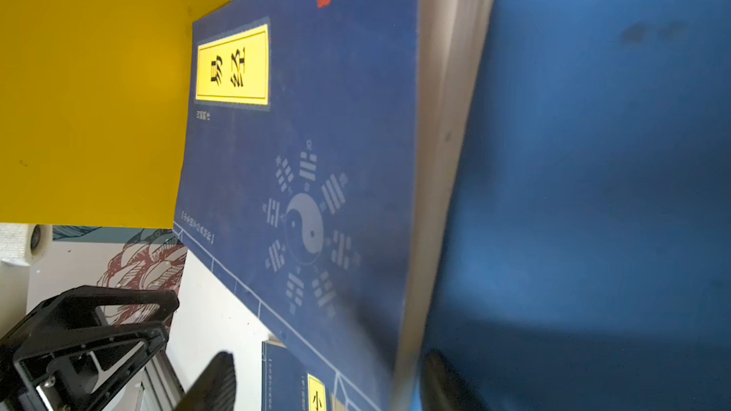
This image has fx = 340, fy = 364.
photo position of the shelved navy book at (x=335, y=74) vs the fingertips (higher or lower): Higher.
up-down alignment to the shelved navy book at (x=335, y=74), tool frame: Up 65 mm.
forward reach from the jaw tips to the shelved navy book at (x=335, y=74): 46 mm.
